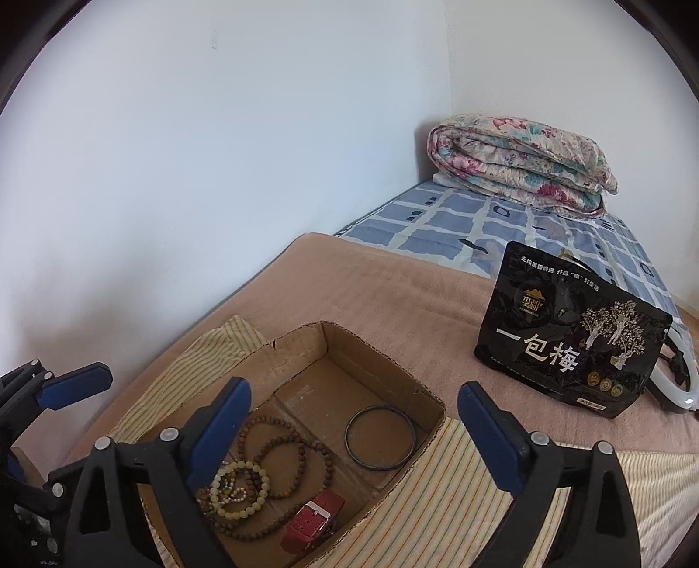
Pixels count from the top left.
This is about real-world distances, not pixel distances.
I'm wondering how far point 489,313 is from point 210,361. 35.7 cm.
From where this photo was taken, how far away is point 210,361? 32.6 cm.
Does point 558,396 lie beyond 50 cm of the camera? Nope.
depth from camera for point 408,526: 17.0 cm.
